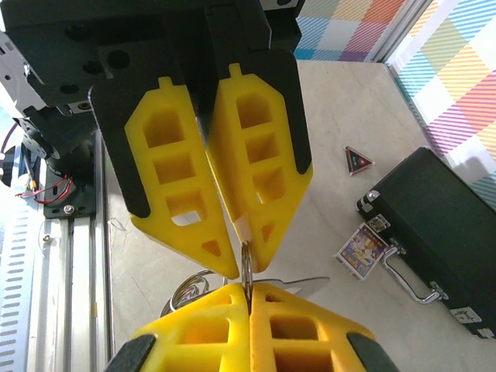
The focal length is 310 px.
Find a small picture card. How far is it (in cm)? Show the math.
Location: (359, 249)
Opposite edges: (349, 239), (377, 263)
Apparent size = sqrt((377 - 349)^2 + (263 - 239)^2) = 37 px
Real size ≈ 6.2 cm
Depth = focal length * real size / apparent size = 310 * 6.2 / 37 = 51.9 cm
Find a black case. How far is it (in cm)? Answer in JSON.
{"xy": [442, 221], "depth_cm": 52.9}
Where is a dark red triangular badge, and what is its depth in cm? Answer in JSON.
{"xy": [357, 160], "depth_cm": 63.1}
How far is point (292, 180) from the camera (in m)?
0.098
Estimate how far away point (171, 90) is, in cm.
8.4
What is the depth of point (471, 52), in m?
0.641
